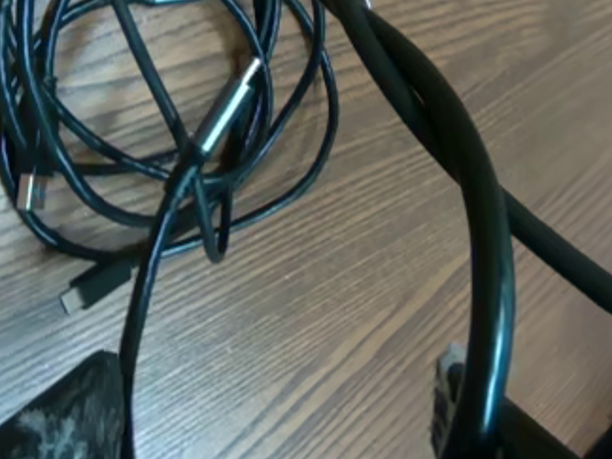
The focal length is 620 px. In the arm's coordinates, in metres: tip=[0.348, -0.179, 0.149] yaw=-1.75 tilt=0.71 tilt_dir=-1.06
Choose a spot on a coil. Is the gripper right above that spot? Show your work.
Coil: pixel (51, 112)
Going straight down, the gripper lands at: (49, 248)
Error right in the image ≈ -0.001 m
Error up in the image ≈ 0.051 m
Image right, in the arm's axes = (cos(yaw), sin(yaw)) = (cos(-1.75), sin(-1.75)) = (-0.178, -0.984)
Image up, in the arm's axes = (-sin(yaw), cos(yaw)) = (0.984, -0.178)
Move = error right * image right + error up * image up = -0.001 * (-0.178, -0.984) + 0.051 * (0.984, -0.178) = (0.050, -0.008) m
New position = tip + move = (0.348, -0.179) + (0.050, -0.008) = (0.398, -0.187) m
Distance to move = sqrt(0.050^2 + (-0.008)^2) = 0.051 m
Lined up (within 0.02 m)? 0.051 >= 0.02, so no
